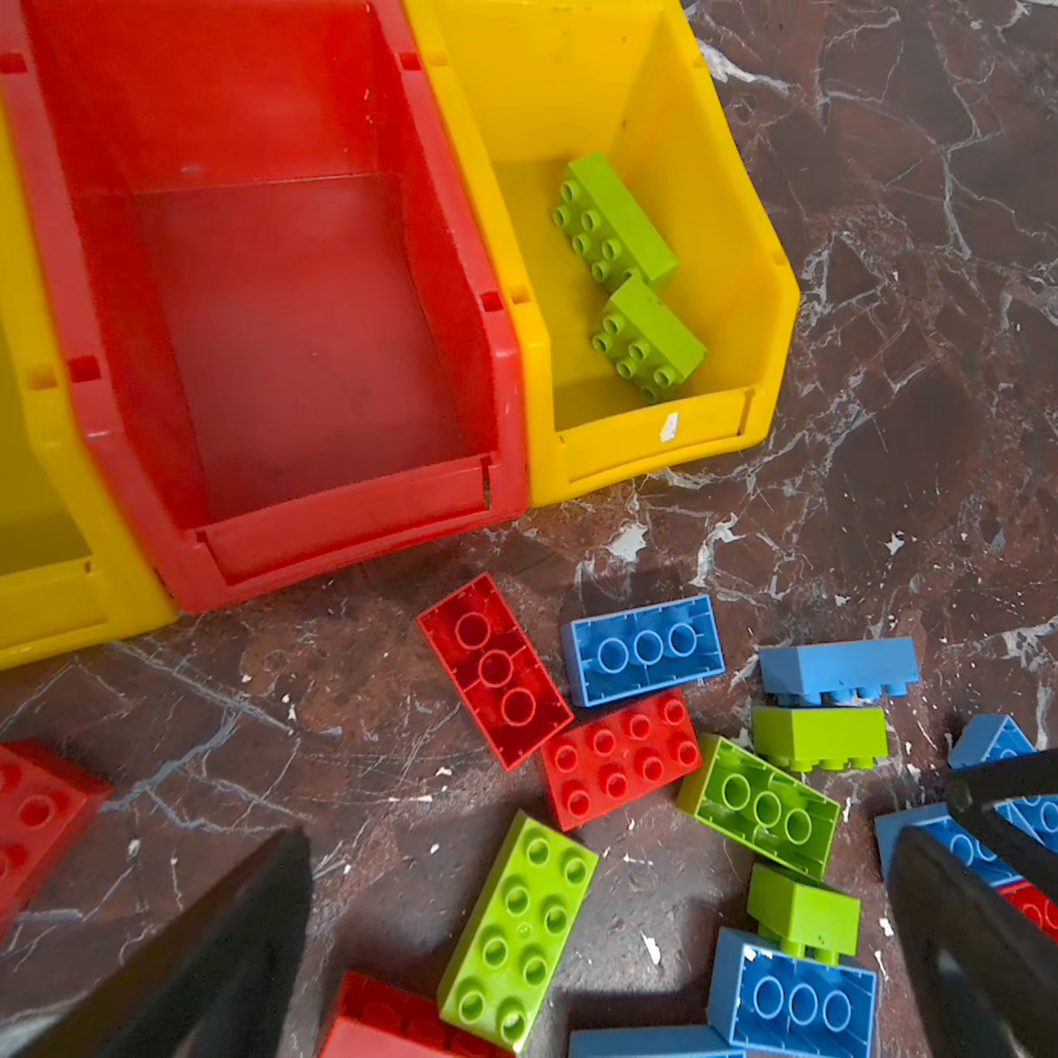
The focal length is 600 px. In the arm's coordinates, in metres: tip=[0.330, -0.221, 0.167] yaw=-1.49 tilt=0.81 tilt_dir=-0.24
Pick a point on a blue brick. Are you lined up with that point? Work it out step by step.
Blue brick: pixel (651, 648)
Spot straight below the gripper: (469, 779)
Error right in the picture ≈ 0.070 m
Error up in the picture ≈ 0.048 m
Picture right, in the arm's axes = (cos(yaw), sin(yaw)) = (cos(-1.49), sin(-1.49)) = (0.081, -0.997)
Picture up, in the arm's axes = (-sin(yaw), cos(yaw)) = (0.997, 0.081)
Move = error right × picture right + error up × picture up = 0.070 × (0.081, -0.997) + 0.048 × (0.997, 0.081) = (0.054, -0.066) m
Target = tip + move = (0.330, -0.221) + (0.054, -0.066) = (0.384, -0.287) m
Length of the move = √(0.054² + (-0.066)²) = 0.085 m
Lined up (within 0.02 m)? 0.085 ≥ 0.02, so no
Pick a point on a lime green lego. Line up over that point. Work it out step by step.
Lime green lego: pixel (739, 795)
Spot straight below the gripper: (469, 779)
Error right in the picture ≈ 0.110 m
Error up in the picture ≈ -0.008 m
Picture right, in the arm's axes = (cos(yaw), sin(yaw)) = (cos(-1.49), sin(-1.49)) = (0.081, -0.997)
Picture up, in the arm's axes = (-sin(yaw), cos(yaw)) = (0.997, 0.081)
Move = error right × picture right + error up × picture up = 0.110 × (0.081, -0.997) + (-0.008) × (0.997, 0.081) = (0.001, -0.110) m
Target = tip + move = (0.330, -0.221) + (0.001, -0.110) = (0.331, -0.331) m
Length of the move = √(0.001² + (-0.110)²) = 0.110 m
Lined up before the move (within 0.02 m)? 0.110 ≥ 0.02, so no
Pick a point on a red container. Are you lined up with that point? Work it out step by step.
Red container: pixel (293, 346)
Spot straight below the gripper: (469, 779)
Error right in the picture ≈ -0.082 m
Error up in the picture ≈ 0.161 m
Picture right, in the arm's axes = (cos(yaw), sin(yaw)) = (cos(-1.49), sin(-1.49)) = (0.081, -0.997)
Picture up, in the arm's axes = (-sin(yaw), cos(yaw)) = (0.997, 0.081)
Move = error right × picture right + error up × picture up = -0.082 × (0.081, -0.997) + 0.161 × (0.997, 0.081) = (0.154, 0.095) m
Target = tip + move = (0.330, -0.221) + (0.154, 0.095) = (0.484, -0.126) m
Length of the move = √(0.154² + 0.095²) = 0.181 m
Lined up (within 0.02 m)? 0.181 ≥ 0.02, so no
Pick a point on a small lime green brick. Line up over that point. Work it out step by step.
Small lime green brick: pixel (492, 989)
Spot straight below the gripper: (469, 779)
Error right in the picture ≈ 0.009 m
Error up in the picture ≈ -0.062 m
Picture right, in the arm's axes = (cos(yaw), sin(yaw)) = (cos(-1.49), sin(-1.49)) = (0.081, -0.997)
Picture up, in the arm's axes = (-sin(yaw), cos(yaw)) = (0.997, 0.081)
Move = error right × picture right + error up × picture up = 0.009 × (0.081, -0.997) + (-0.062) × (0.997, 0.081) = (-0.061, -0.014) m
Target = tip + move = (0.330, -0.221) + (-0.061, -0.014) = (0.269, -0.235) m
Length of the move = √((-0.061)² + (-0.014)²) = 0.063 m
Lined up before the move (within 0.02 m)? 0.063 ≥ 0.02, so no
